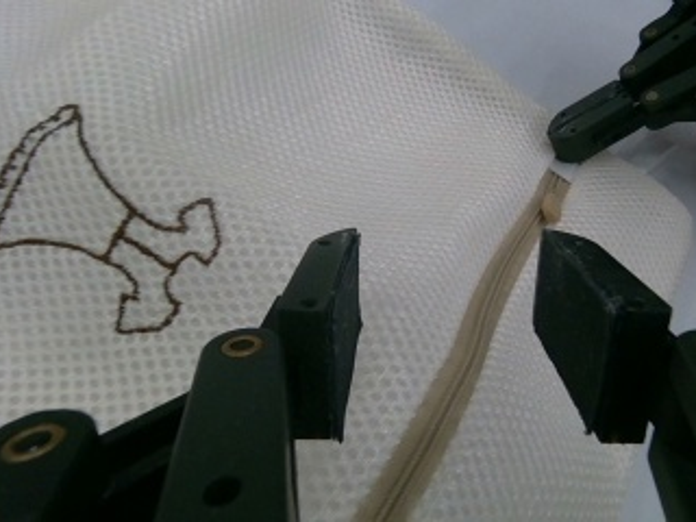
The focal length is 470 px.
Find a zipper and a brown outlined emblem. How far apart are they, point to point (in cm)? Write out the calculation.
Zipper: pixel (403, 479), depth ≈ 14.5 cm
Brown outlined emblem: pixel (51, 172), depth ≈ 15.0 cm
Difference in the image plane ≈ 14.8 cm
Depth difference = 15.0 - 14.5 = 0.5 cm
Distance = √(difference in the image plane² + depth difference²) = √(14.8² + 0.5²) = 14.8 cm
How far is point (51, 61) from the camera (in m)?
0.170
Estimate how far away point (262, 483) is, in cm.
5.0
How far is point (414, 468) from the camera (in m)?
0.148
